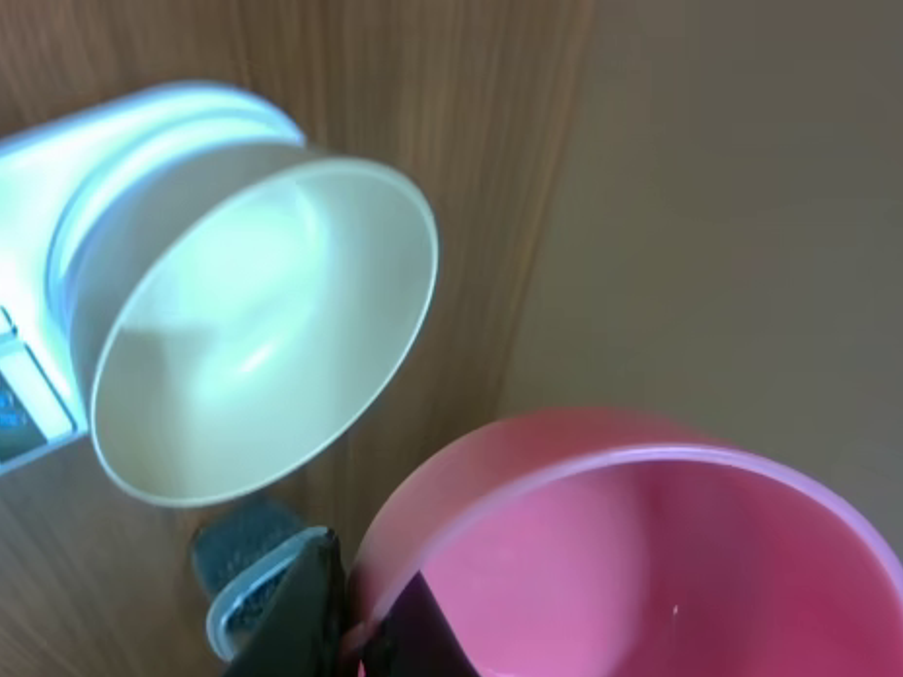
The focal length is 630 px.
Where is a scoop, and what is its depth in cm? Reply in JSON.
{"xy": [650, 563], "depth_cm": 10.7}
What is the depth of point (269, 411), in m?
0.327
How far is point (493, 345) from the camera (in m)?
0.648
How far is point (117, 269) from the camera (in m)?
0.205
